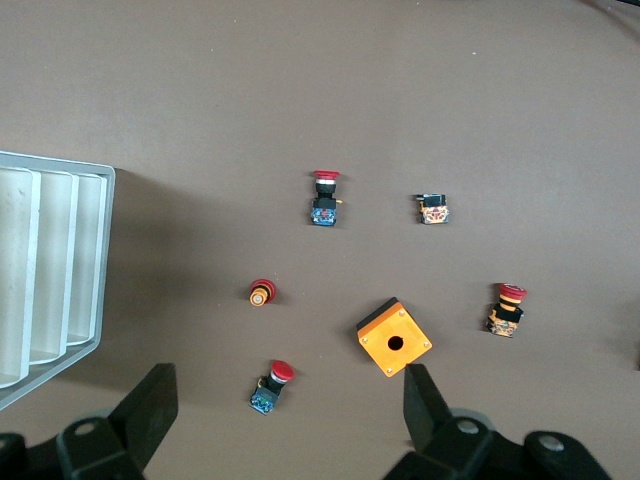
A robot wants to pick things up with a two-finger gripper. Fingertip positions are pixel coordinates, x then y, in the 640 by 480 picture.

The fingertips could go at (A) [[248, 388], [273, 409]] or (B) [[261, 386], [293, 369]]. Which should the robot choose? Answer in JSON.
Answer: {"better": "A", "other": "finger_hits_object"}

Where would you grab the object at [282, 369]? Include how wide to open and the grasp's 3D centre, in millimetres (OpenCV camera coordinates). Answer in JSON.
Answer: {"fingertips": [[255, 373], [287, 393]], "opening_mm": 59, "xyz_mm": [-81, 219, 607]}

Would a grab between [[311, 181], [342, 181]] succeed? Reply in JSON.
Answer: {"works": true}

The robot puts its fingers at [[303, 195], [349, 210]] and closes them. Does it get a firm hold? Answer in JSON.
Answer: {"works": true}

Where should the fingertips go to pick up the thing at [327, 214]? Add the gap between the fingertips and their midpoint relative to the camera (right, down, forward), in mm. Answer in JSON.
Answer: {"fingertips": [[308, 197], [342, 199]], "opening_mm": 50, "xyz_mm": [4, -67, 568]}

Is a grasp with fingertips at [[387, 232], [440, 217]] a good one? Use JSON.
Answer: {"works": false, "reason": "finger_hits_object"}

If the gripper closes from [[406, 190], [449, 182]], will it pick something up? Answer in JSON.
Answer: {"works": false, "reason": "slips"}

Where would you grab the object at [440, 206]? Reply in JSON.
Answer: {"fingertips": [[412, 210], [450, 205]]}

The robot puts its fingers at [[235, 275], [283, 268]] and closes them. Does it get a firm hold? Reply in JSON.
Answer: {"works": false, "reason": "misses"}

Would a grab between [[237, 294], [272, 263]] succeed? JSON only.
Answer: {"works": false, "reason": "slips"}

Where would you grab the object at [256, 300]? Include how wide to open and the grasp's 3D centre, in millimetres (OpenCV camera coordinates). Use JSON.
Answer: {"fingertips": [[241, 290], [282, 295]], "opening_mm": 62, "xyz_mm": [-91, 73, 581]}

